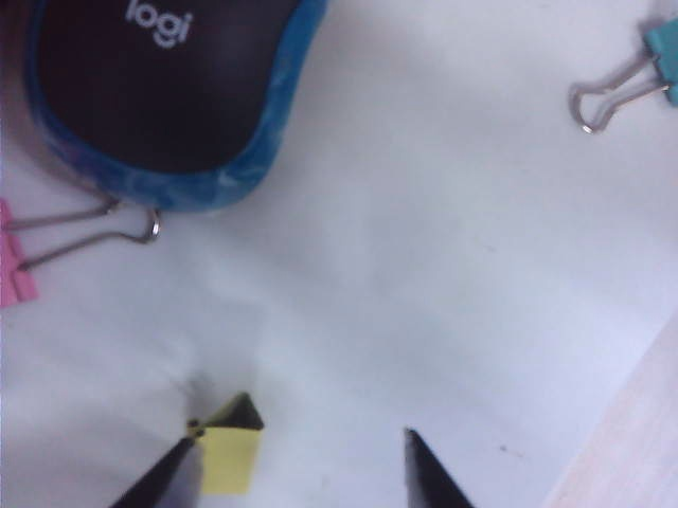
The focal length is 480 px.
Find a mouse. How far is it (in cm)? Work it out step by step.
Pixel: (159, 95)
Edge pixels: (30, 105), (290, 105)
Size in the image = 290 − 30 = 260 px
True size ≈ 5.2 cm
Distance = focal length × true size ÷ size in the image = 480 × 5.2 ÷ 260 = 9.6 cm
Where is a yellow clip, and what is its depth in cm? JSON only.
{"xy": [229, 450], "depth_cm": 10.9}
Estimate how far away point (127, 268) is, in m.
0.123
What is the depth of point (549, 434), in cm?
15.3
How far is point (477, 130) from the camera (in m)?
0.144
